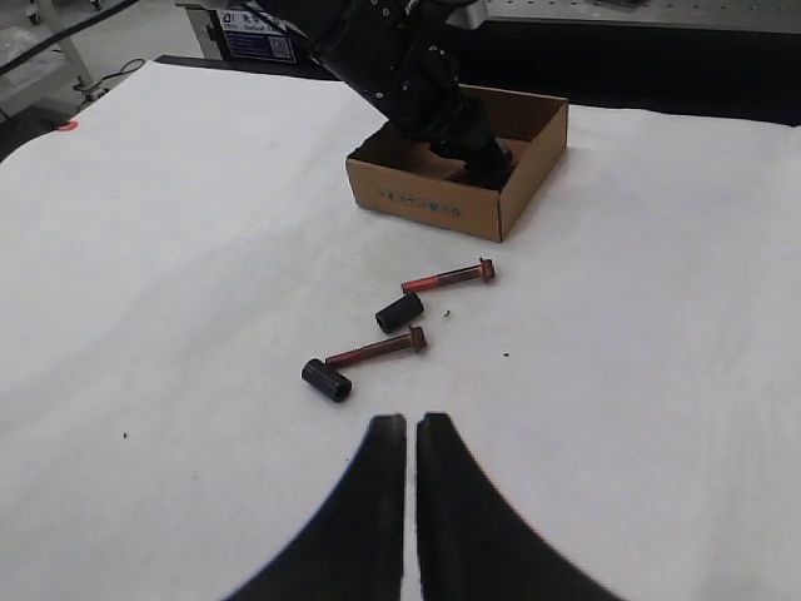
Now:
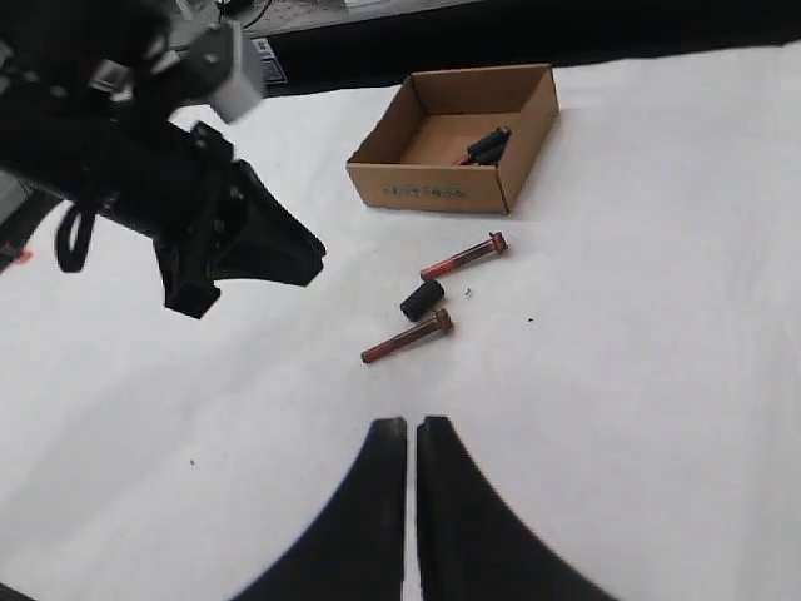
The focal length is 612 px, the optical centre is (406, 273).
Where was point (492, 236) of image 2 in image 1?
[482, 261]
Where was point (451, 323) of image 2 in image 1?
[425, 342]
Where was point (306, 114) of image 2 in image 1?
[310, 101]
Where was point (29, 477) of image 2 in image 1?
out of view
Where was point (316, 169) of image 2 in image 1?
[311, 158]
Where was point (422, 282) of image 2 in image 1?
[402, 295]
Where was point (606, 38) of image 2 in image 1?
[624, 85]
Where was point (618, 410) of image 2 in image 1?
[583, 463]
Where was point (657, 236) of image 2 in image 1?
[647, 291]
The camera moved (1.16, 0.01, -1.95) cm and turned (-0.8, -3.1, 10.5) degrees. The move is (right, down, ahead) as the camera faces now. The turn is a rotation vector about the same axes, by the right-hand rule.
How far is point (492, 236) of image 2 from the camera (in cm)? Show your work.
In image 1: (482, 261)
Lens distortion: small
With the camera's turn undone = (482, 261) rotated by (0.8, 3.1, -10.5) degrees = (511, 236)
Disparity in x = 511 - 492 = 19 px
Pixels from centre = 511 - 406 = 105 px
Depth = (focal length * move right - pixels from centre * move ahead) / disparity = (612 * 1.16 - 105 * (-1.95)) / 19 = (709.92 - (-204.75)) / 19 = 914.67 / 19 = 48.1 cm
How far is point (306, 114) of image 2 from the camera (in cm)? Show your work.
In image 1: (310, 101)
Lens distortion: small
With the camera's turn undone = (310, 101) rotated by (0.8, 3.1, -10.5) degrees = (313, 111)
Disparity in x = 313 - 306 = 7 px, too small to triangulate
Depth by eye ≈ 74.8 cm
